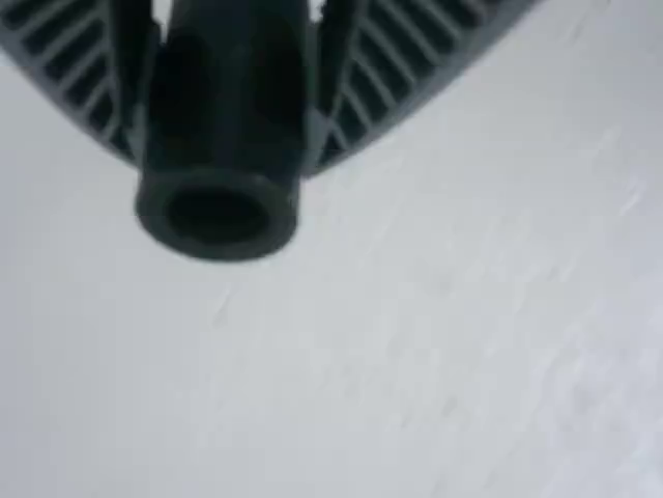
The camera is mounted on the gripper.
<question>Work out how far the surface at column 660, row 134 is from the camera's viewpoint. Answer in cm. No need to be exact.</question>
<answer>23cm</answer>
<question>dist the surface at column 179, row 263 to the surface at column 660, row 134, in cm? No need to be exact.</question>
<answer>25cm</answer>
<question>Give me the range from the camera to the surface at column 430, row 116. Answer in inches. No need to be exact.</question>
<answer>9in</answer>
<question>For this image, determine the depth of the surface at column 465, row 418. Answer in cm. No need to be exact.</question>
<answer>27cm</answer>
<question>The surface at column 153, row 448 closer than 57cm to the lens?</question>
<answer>Yes</answer>
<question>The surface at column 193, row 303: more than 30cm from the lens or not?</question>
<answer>No</answer>
